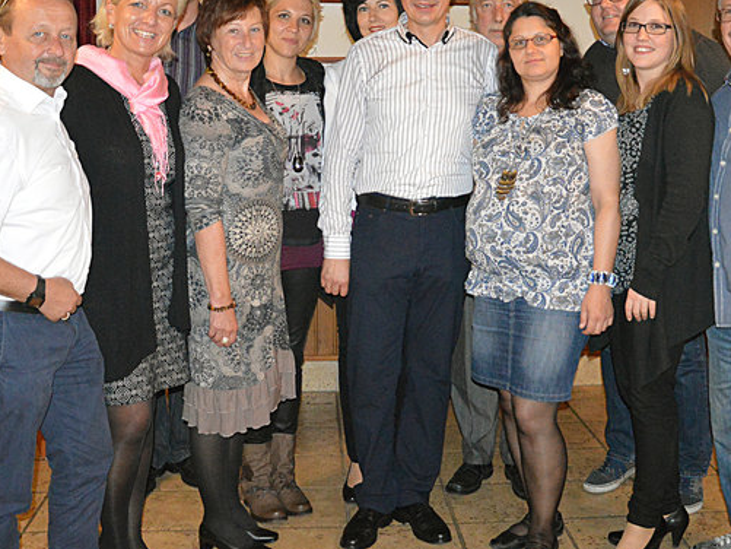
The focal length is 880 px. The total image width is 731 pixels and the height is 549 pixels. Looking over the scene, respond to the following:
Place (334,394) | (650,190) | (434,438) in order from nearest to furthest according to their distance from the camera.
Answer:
(650,190) < (434,438) < (334,394)

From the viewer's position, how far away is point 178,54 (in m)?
3.35

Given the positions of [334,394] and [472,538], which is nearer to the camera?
[472,538]

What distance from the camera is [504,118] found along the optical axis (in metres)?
2.63

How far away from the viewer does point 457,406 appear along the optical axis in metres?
3.57

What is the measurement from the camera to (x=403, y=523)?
3.11m

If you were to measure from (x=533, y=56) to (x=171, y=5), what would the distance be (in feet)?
3.39

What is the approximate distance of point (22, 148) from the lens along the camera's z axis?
1933 millimetres

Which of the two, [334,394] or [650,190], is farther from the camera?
[334,394]

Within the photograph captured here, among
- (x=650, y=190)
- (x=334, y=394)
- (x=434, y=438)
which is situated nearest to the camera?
(x=650, y=190)

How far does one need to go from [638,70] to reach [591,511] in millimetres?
1611

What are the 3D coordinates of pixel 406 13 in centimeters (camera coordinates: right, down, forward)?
(13, -85, 286)

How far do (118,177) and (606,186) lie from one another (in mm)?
1335

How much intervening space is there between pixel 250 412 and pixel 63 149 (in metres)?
1.01

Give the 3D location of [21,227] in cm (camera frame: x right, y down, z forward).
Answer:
(-76, -11, 198)

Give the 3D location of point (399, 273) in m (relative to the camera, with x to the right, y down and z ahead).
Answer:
(0.11, 0.00, 2.80)

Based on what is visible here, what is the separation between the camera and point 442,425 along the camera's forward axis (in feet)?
9.84

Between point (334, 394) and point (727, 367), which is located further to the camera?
point (334, 394)

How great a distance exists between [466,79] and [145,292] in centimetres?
124

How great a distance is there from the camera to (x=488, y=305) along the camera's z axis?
8.84 ft

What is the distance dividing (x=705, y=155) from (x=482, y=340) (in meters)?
0.85

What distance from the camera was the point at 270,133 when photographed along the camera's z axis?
2.65 metres

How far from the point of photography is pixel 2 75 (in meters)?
1.99
